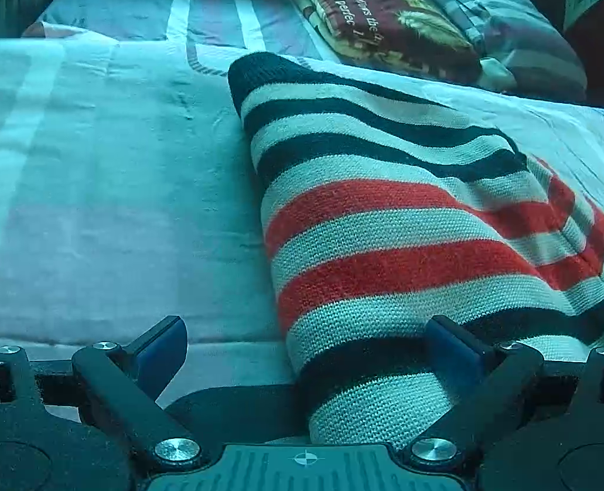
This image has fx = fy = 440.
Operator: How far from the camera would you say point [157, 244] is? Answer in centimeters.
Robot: 20.2 centimeters
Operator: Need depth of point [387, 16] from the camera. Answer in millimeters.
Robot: 1133 millimeters
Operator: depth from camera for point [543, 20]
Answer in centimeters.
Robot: 128.7 centimeters
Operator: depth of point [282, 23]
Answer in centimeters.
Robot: 118.8 centimeters
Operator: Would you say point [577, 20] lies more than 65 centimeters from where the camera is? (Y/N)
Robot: Y
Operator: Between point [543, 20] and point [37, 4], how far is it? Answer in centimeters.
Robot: 187.1 centimeters
